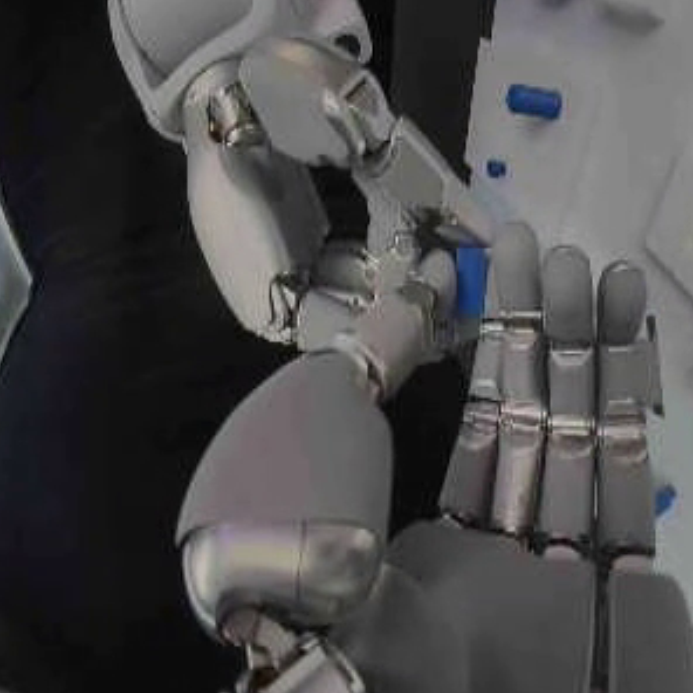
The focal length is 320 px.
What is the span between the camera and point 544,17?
14.9 cm

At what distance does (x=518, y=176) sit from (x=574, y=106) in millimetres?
75

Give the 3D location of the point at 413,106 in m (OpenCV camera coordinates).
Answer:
(0.096, -0.322, 0.463)

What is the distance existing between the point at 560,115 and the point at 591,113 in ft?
0.083

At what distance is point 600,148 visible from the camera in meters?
0.134

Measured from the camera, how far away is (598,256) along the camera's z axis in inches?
6.14

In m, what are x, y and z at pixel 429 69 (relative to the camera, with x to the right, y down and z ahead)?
(0.101, -0.319, 0.374)

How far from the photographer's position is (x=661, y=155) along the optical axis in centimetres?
9.4

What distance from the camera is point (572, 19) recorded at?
12.6 centimetres

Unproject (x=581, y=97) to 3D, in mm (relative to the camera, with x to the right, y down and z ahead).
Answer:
(135, -125, 131)

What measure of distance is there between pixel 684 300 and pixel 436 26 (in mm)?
403

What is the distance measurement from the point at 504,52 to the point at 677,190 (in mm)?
179

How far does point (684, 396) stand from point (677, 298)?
0.147 feet

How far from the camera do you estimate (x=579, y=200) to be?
0.532 feet

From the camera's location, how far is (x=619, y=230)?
135 mm

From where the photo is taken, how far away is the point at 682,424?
10.4cm

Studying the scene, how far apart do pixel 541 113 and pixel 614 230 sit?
0.077 metres

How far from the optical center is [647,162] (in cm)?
10.4
